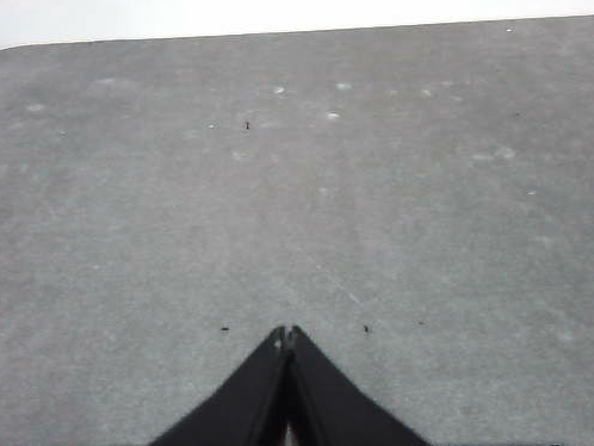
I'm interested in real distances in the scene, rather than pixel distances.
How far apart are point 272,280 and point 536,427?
15.1 centimetres

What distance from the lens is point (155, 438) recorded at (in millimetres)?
229

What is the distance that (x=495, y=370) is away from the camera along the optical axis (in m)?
0.25

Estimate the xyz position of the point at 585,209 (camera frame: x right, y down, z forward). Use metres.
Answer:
(0.188, -0.009, 0.359)

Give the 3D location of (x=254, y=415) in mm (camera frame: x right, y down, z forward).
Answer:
(-7, 31, 87)

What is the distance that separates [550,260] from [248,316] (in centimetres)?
17.7

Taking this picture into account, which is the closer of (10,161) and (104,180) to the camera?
(104,180)

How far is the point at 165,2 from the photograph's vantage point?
686mm

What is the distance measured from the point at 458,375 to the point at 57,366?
0.636ft

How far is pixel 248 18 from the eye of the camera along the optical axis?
702 mm

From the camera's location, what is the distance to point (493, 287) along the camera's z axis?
0.30m

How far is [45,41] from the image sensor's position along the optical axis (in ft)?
2.32

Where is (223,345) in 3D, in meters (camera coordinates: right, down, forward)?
(-0.037, 0.062, 0.273)

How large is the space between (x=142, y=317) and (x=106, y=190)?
14.6cm

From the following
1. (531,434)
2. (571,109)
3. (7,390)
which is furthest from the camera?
(571,109)

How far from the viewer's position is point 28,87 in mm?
585

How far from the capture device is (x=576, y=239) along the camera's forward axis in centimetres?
33.4

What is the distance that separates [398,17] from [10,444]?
65.3 centimetres

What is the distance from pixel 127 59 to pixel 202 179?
31.9 centimetres

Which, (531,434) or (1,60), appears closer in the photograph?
(531,434)

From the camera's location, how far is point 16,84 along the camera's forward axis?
0.60 meters

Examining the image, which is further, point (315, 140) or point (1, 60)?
point (1, 60)

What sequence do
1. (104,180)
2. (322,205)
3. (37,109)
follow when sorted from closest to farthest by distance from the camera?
(322,205), (104,180), (37,109)
